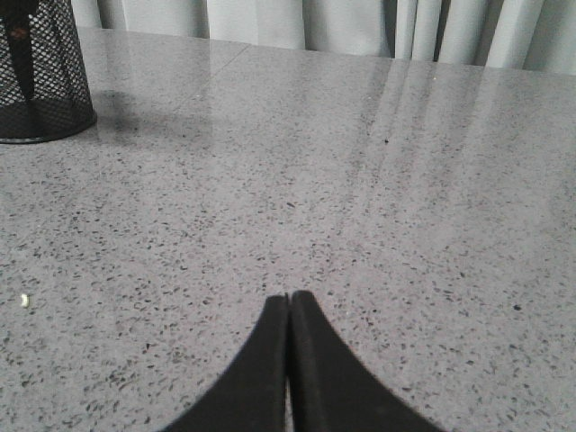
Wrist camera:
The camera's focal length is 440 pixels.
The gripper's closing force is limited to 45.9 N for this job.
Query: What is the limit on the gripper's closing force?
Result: 45.9 N
Query: From the viewpoint of this shot, is the spot at pixel <481, 247> under 400 millimeters away? Reply YES or NO.
Result: YES
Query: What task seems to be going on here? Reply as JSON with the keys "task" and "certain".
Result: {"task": "unclear; the gripper is over a mostly empty speckled surface", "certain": false}
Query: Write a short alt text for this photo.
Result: A dark gripper points across a speckled grey surface with a mesh container near its far edge.
Query: For this image, is the bucket located at <40, 76> less than 200 millimeters away from the camera? Reply YES or NO.
Result: NO
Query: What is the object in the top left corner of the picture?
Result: A black wire-mesh holder
